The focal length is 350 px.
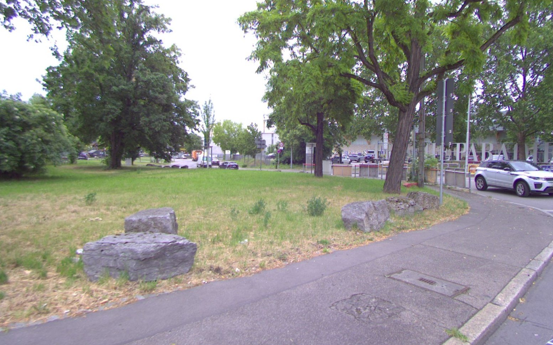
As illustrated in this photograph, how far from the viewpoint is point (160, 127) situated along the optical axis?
91.9 ft

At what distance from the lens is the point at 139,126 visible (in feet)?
105

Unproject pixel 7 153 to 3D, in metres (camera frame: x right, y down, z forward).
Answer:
(-12.36, -0.84, 16.20)

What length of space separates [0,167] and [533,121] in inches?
1672

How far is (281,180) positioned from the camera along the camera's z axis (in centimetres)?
1819

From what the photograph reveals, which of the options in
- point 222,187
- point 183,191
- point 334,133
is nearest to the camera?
point 183,191

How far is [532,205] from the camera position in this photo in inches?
485

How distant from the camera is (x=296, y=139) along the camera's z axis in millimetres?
48281

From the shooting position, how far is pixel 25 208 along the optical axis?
7.96 m

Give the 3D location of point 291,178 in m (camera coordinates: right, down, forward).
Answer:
(0.83, 0.35, 20.11)

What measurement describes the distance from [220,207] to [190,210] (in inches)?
36.3

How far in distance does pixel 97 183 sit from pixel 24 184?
110 inches

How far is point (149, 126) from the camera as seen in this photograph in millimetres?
26105

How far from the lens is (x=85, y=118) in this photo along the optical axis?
2705cm

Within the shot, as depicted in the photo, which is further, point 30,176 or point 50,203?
point 30,176

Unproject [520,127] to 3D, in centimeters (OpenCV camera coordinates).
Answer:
(2167, -387, 3145)

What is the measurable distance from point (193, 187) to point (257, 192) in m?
3.11

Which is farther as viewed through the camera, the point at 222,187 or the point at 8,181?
the point at 8,181

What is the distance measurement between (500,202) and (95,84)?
83.4 ft

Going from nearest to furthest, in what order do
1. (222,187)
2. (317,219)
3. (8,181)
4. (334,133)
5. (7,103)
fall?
(317,219), (222,187), (8,181), (7,103), (334,133)

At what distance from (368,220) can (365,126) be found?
114 feet

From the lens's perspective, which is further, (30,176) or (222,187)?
(30,176)

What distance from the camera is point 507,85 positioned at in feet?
118
